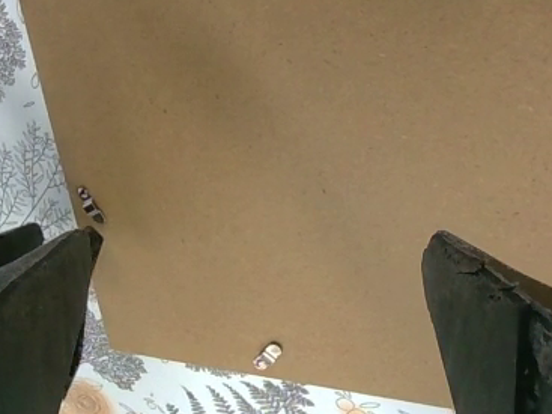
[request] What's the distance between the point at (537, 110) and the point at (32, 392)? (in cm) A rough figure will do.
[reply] 20 centimetres
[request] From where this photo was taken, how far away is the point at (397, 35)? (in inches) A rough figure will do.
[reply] 9 inches
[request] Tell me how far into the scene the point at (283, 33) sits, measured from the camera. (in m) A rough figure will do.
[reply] 0.24 metres
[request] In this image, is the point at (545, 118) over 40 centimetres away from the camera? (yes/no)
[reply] no
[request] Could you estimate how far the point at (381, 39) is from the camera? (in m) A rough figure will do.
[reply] 0.23 metres
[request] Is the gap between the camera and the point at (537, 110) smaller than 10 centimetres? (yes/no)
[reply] no
